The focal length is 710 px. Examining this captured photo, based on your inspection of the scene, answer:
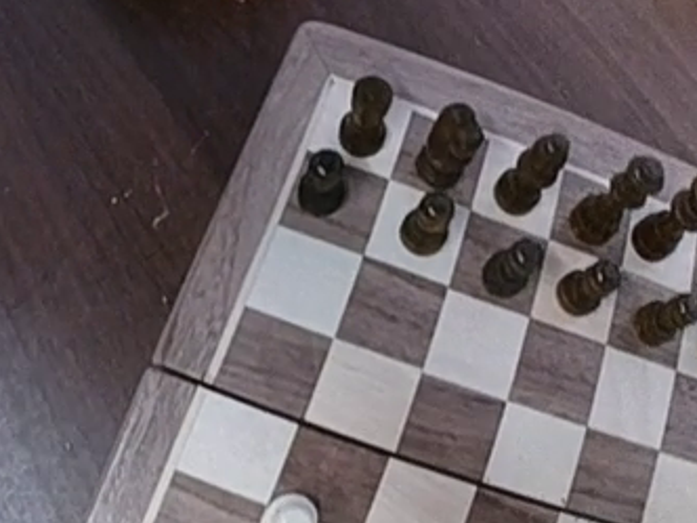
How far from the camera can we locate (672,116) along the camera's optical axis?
304mm

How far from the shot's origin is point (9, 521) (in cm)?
22.1

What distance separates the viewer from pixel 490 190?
253 mm

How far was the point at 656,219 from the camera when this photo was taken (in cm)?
24.1

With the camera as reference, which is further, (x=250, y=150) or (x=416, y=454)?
(x=250, y=150)

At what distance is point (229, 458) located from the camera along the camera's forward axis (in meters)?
0.214

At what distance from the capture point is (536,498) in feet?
0.727

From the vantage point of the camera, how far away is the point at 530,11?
31.1 centimetres

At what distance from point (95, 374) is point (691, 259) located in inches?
8.92

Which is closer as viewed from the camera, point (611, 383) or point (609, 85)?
point (611, 383)

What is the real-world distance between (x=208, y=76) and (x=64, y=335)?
0.119 meters

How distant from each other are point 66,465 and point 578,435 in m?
0.177

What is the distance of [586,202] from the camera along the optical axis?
9.66 inches

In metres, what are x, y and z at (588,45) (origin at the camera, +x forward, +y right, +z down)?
(0.310, 0.114, -0.098)

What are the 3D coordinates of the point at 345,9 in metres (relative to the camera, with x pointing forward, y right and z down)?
(0.299, 0.000, -0.110)

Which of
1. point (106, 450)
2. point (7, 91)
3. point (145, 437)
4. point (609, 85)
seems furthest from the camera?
point (609, 85)

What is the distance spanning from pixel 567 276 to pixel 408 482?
8.7cm

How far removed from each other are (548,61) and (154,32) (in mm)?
174

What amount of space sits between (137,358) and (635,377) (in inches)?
6.96

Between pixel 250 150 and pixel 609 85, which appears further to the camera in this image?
pixel 609 85

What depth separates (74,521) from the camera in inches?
8.84

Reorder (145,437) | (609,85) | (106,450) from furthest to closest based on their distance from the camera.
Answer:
1. (609,85)
2. (106,450)
3. (145,437)

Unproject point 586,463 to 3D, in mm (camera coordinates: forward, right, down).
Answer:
(227, 82, 68)
